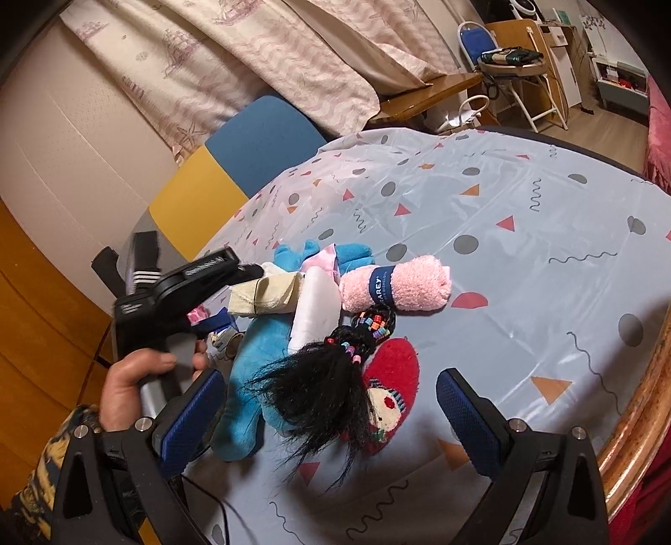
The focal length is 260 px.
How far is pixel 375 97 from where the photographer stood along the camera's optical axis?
79.8 centimetres

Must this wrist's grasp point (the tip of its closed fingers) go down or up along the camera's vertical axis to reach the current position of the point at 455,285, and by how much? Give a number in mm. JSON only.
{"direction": "up", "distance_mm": 44}

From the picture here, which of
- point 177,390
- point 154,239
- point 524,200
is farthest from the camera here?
point 524,200

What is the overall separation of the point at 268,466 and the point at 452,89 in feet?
3.635

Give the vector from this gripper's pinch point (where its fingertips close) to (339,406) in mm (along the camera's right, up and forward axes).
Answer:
(6, -43, 38)

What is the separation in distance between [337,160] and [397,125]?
0.301 m

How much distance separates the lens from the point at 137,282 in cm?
17.7

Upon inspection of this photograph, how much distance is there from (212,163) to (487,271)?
99.2cm

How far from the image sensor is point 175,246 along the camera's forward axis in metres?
0.935

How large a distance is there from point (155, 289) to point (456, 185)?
0.399 meters

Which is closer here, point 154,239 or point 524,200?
point 154,239

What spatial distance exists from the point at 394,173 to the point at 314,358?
0.381m

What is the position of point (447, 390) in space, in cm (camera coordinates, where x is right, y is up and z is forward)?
(5.1, -4.2, 9.7)

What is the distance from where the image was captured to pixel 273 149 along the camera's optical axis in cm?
84.7

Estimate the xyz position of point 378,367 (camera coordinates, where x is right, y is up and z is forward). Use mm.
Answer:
(39, -59, 195)

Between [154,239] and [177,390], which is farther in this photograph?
[154,239]

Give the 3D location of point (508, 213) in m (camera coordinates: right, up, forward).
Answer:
(0.217, 0.096, 0.246)

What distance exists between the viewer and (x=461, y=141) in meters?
0.391

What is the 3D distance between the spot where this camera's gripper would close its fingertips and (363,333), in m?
0.115

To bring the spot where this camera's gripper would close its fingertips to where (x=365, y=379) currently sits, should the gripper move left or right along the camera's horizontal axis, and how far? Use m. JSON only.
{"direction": "right", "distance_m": 0.027}

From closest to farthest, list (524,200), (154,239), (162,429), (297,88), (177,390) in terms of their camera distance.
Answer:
(162,429) < (177,390) < (154,239) < (524,200) < (297,88)

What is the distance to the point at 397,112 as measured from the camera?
0.670 m

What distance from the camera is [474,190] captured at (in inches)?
11.95

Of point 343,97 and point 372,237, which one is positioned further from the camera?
point 343,97

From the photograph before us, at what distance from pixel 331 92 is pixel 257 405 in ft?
3.458

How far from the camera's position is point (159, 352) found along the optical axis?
6.61 inches

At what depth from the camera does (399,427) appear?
0.611 ft
